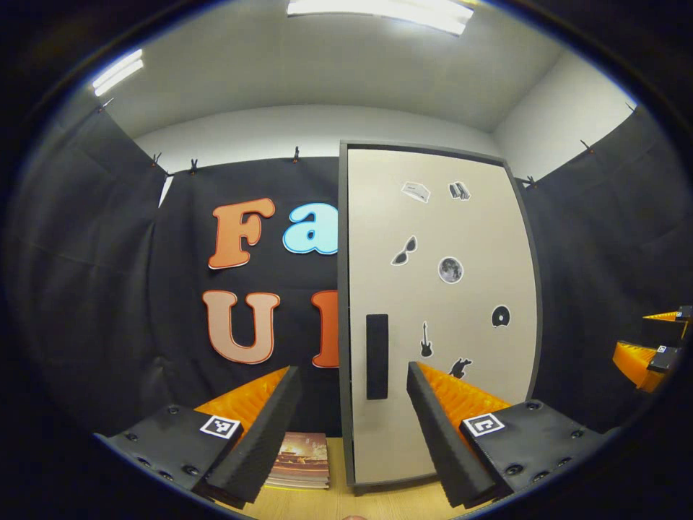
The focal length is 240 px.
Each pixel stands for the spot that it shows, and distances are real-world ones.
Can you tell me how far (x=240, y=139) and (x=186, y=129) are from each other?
2.124 ft

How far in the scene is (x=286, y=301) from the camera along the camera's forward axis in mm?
746

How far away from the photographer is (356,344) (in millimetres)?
314

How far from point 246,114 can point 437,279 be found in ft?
6.352

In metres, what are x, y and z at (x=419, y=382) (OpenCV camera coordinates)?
(0.043, 0.084, 0.116)

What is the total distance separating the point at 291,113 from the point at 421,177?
1.626 m

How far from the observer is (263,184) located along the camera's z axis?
928 mm

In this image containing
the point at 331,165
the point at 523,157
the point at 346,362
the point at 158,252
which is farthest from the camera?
the point at 523,157

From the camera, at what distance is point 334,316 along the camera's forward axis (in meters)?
0.727

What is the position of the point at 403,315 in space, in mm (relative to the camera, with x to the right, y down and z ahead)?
(84, 94, 325)

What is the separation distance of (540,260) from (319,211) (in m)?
1.033

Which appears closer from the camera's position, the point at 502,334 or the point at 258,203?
the point at 502,334

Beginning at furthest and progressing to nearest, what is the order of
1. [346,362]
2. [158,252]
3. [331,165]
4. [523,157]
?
[523,157], [331,165], [158,252], [346,362]

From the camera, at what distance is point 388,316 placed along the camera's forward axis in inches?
12.79

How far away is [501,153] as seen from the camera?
170.7 cm

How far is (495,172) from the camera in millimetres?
399

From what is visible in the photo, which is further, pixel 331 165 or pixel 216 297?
pixel 331 165

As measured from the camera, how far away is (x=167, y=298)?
0.703 m

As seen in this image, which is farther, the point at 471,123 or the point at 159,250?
the point at 471,123

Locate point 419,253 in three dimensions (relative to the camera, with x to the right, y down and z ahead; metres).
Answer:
(0.113, -0.012, 0.348)

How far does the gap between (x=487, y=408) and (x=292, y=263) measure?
771mm

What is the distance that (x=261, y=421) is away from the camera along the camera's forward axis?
0.076 m

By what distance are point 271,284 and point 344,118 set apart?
4.999ft
